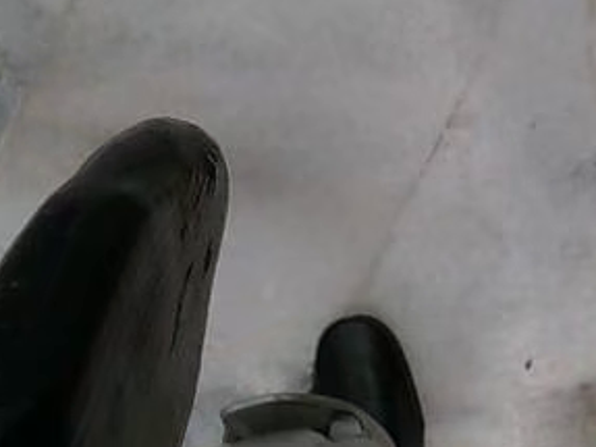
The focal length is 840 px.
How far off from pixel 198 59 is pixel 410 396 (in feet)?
0.98

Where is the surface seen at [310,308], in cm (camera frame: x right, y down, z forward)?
(1.1, 6.4, 64.9)

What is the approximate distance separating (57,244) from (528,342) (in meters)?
0.59

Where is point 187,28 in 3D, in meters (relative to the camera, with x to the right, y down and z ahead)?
(-0.085, -0.152, 0.658)

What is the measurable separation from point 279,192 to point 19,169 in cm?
20.8

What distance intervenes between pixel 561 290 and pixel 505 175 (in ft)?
0.31

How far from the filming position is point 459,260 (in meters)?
0.63

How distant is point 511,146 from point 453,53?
83 millimetres

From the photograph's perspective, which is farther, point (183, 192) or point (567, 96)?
point (567, 96)

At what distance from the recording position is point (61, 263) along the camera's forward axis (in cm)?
7.0

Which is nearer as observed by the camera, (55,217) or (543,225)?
(55,217)

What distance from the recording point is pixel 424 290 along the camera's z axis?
0.63 meters

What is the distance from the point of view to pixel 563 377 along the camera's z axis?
618 mm

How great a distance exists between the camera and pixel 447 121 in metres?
0.62

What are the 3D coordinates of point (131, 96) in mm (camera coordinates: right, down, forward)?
(-128, -99, 667)

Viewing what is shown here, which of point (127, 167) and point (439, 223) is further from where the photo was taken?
point (439, 223)

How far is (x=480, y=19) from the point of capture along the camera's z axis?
617 millimetres

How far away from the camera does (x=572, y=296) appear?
0.61 m

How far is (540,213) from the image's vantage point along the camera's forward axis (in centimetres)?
61.5

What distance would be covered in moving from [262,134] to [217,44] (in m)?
0.08

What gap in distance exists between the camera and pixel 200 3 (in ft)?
2.15
